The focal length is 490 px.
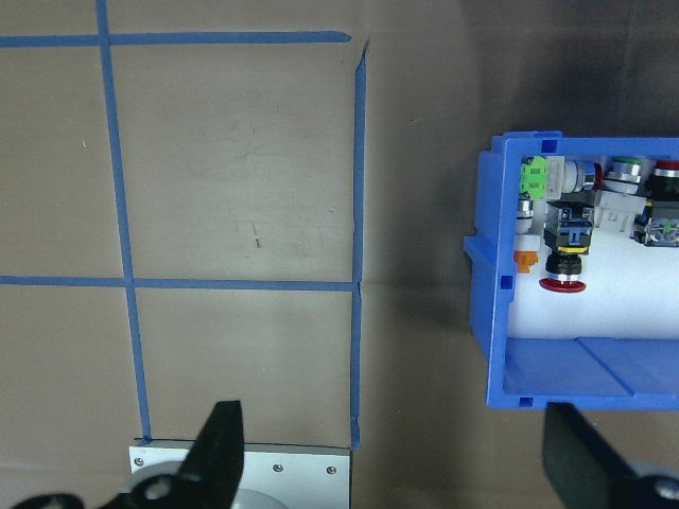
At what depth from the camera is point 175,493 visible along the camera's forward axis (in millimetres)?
100

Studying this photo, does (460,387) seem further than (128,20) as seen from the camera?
Yes

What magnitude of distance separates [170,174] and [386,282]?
0.242 m

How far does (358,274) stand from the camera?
500mm

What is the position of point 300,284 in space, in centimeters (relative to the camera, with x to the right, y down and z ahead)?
(-4.5, 3.1, 50.6)

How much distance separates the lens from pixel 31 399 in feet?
1.848

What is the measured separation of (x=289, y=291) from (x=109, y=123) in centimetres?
24.1

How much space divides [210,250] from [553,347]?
1.143 ft

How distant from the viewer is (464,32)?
438mm

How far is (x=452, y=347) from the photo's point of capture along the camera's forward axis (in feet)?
1.679

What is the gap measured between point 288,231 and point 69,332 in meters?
0.272

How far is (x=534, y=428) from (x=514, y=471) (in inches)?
2.22

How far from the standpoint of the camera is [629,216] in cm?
42.4

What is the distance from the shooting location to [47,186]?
0.500 meters

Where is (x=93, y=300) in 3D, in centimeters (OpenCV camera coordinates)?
(-26.9, 4.9, 52.8)

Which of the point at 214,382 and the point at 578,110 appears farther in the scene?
the point at 214,382

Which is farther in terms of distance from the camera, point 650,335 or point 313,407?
point 313,407

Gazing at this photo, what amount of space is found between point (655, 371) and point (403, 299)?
226mm

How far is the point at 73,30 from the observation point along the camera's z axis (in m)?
0.461

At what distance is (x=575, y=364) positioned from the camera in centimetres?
42.6

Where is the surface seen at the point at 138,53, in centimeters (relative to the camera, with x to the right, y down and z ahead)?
(-19.4, -19.0, 46.2)
